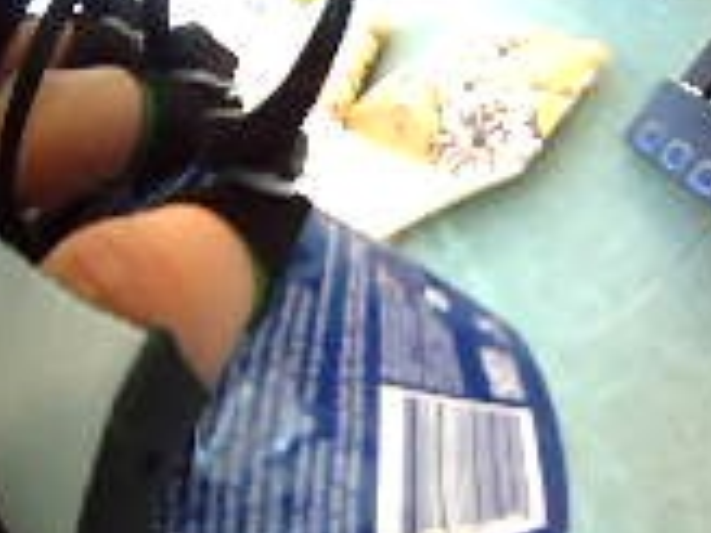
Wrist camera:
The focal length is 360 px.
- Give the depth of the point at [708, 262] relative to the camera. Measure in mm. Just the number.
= 99
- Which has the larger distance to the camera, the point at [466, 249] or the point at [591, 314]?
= point at [466, 249]
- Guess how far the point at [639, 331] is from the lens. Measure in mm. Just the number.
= 120
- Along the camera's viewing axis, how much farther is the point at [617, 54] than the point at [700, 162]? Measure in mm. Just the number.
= 59
